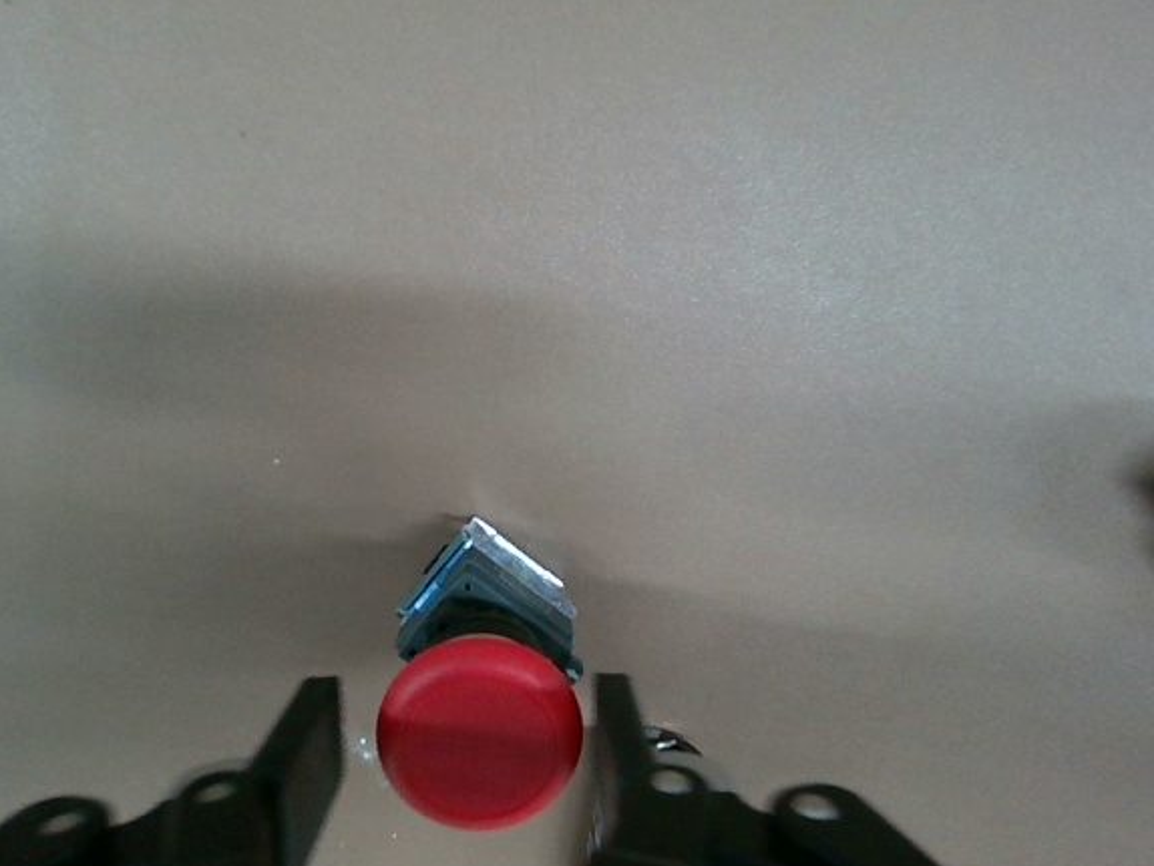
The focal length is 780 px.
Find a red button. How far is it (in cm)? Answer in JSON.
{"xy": [477, 720], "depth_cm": 13.8}
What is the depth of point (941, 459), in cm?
20.7
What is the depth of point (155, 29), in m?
0.18
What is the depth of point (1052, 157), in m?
0.19
